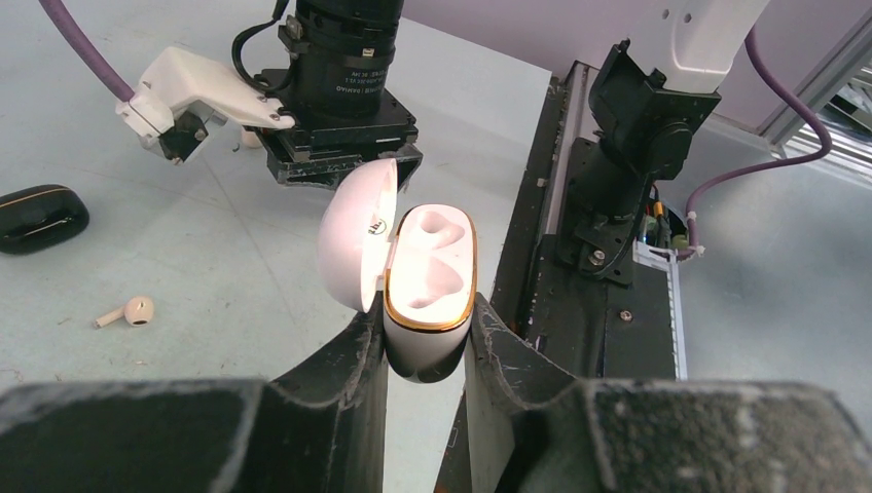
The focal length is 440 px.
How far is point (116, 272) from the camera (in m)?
0.290
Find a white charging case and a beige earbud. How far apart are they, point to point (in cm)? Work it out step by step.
White charging case: at (422, 257), depth: about 11.4 cm
Beige earbud: at (137, 310), depth: about 26.7 cm
Offset across the image: about 18.3 cm
Depth offset = 26.7 - 11.4 = 15.3 cm
Distance = sqrt(offset across the image^2 + depth offset^2) = sqrt(18.3^2 + 15.3^2) = 23.9 cm
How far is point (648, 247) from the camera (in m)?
0.422
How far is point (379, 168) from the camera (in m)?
0.116
